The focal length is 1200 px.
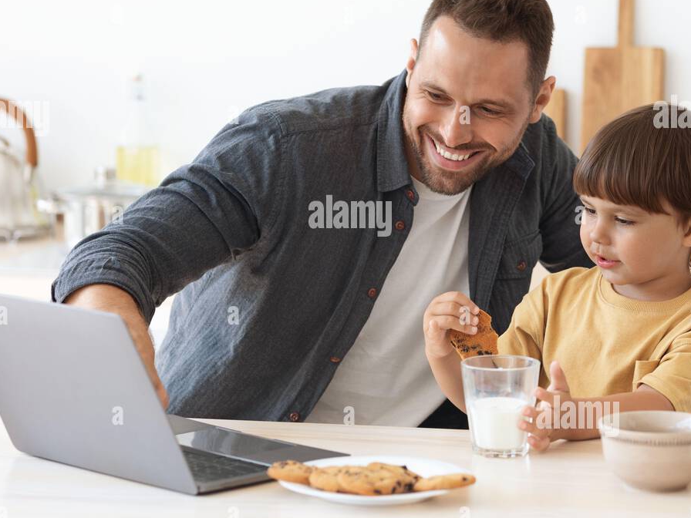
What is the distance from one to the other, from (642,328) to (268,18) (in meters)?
1.68

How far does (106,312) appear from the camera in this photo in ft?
3.42

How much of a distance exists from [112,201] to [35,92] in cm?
56

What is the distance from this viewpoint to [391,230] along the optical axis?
5.90 ft

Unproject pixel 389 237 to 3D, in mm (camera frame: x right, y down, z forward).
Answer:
(65, -33, 1795)

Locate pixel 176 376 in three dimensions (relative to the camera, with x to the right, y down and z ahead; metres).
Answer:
(-0.25, 0.18, 1.81)

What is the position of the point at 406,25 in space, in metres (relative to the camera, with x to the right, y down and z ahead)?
(0.14, -0.55, 2.85)

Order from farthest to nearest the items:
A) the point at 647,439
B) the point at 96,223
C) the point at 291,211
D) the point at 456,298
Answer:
the point at 96,223 > the point at 291,211 > the point at 456,298 > the point at 647,439

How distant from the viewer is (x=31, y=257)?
8.74 ft

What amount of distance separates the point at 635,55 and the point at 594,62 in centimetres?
9

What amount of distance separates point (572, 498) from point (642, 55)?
1.81m

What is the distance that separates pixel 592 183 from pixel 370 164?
40 cm

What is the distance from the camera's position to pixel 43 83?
3063mm

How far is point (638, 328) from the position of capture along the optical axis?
59.2 inches

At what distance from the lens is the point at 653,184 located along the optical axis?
4.80 ft

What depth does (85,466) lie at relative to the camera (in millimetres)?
1175

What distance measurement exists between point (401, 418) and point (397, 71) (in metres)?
1.27

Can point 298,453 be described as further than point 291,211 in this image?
No

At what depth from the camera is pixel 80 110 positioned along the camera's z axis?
3061 mm

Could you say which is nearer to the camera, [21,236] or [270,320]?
[270,320]

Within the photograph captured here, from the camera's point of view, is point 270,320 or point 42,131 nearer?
point 270,320

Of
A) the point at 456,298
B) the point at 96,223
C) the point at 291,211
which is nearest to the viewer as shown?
the point at 456,298

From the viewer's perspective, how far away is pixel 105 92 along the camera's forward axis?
9.97ft
